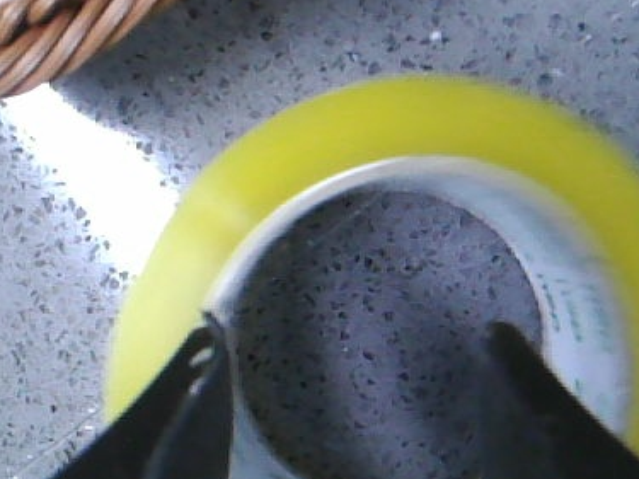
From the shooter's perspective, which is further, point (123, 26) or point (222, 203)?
point (222, 203)

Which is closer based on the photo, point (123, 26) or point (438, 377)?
point (123, 26)

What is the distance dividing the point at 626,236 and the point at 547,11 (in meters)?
0.063

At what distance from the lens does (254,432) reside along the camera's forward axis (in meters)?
0.206

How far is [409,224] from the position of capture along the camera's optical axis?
0.204m

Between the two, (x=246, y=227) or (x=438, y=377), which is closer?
(x=246, y=227)

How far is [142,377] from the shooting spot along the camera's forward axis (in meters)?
0.159

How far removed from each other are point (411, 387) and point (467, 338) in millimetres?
18

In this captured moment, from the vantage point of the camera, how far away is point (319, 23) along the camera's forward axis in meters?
0.201

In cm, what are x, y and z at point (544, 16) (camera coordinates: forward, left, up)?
(19.9, -5.5, 5.5)

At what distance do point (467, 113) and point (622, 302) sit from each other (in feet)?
0.160

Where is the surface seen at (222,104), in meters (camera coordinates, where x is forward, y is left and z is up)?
(0.204, 0.024, 0.033)

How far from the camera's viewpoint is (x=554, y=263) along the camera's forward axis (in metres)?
0.180

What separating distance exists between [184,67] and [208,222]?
5.6 cm

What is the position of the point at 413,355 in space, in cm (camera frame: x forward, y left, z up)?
(20.6, -2.3, -2.8)

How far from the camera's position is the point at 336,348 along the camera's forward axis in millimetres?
206

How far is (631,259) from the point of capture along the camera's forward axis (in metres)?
0.168

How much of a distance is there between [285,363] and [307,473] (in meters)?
0.026

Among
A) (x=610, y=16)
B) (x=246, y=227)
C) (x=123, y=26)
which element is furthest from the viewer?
(x=610, y=16)

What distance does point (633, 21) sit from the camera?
0.651 feet

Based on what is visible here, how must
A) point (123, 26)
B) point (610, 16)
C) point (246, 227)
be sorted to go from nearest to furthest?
point (123, 26) < point (246, 227) < point (610, 16)

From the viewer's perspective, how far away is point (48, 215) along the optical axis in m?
0.207

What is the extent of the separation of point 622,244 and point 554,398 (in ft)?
0.277
